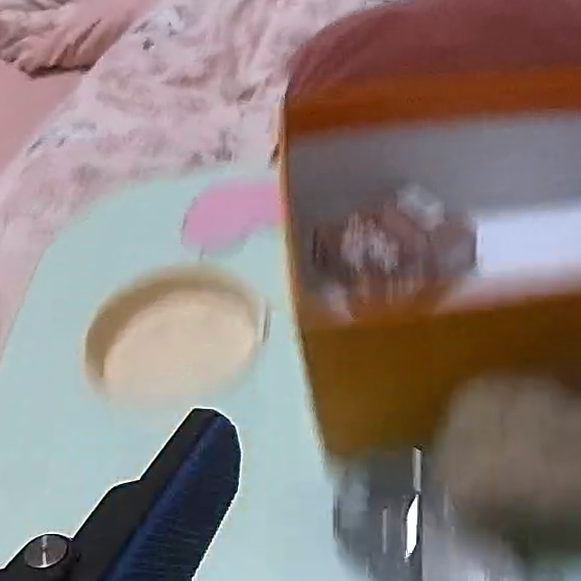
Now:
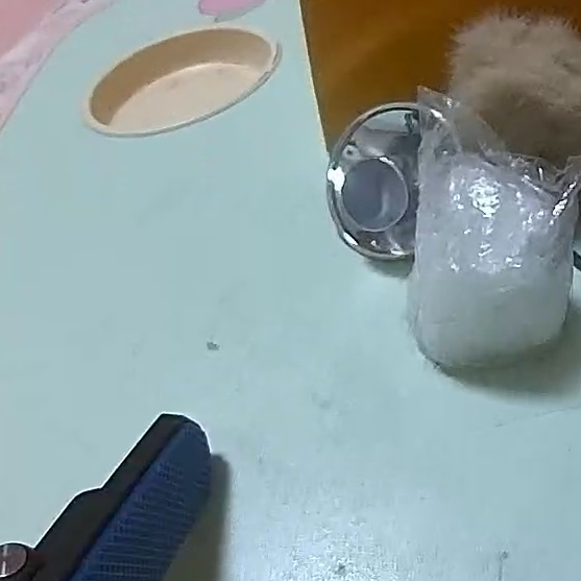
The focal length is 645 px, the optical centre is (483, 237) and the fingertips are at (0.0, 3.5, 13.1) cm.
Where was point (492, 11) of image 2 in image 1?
[482, 378]
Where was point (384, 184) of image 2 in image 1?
[384, 522]
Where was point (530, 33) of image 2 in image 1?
[516, 407]
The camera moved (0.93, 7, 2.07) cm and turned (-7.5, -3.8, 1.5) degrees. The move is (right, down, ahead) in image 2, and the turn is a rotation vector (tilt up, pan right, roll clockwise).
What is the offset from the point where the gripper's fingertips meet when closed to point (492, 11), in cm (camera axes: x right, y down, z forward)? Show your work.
Match in image 1: (482, 378)
Lens distortion: small
Without the rotation = (482, 378) rotated by (7.5, 3.8, -1.5) degrees = (527, 291)
Parallax in y = 291 − 11 = 280 px
Pixels from centre = 291 − 237 = 54 px
Depth = (focal length × move down − pixels from centre × move ahead) ÷ parallax = (645 × 7 − 54 × 2.07) ÷ 280 = (4515 − 111.78) ÷ 280 = 4403.22 ÷ 280 = 15.7 cm
Right of the camera ≈ 0.2 cm
Down from the camera ≈ -5.8 cm
Offset = (right, down, depth) − fingertips = (0.2, -5.8, 15.7) − (0.0, 3.5, 13.1) = (0.2, -9.3, 2.6) cm
Between the fingers? no
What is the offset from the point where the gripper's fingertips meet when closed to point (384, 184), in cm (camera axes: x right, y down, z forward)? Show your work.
Match in image 1: (384, 522)
Lens distortion: too large to triangulate
Depth ≈ 13.8 cm
Right of the camera = (x − centre x) × depth ÷ focal length = (384 − 483) × 13.8 ÷ 645 = -2.1 cm
Down from the camera = (y − centre y) × depth ÷ focal length = (184 − 237) × 13.8 ÷ 645 = -1.1 cm
Offset = (right, down, depth) − fingertips = (-2.1, -1.1, 13.8) − (0.0, 3.5, 13.1) = (-2.1, -4.6, 0.7) cm
Between the fingers? no
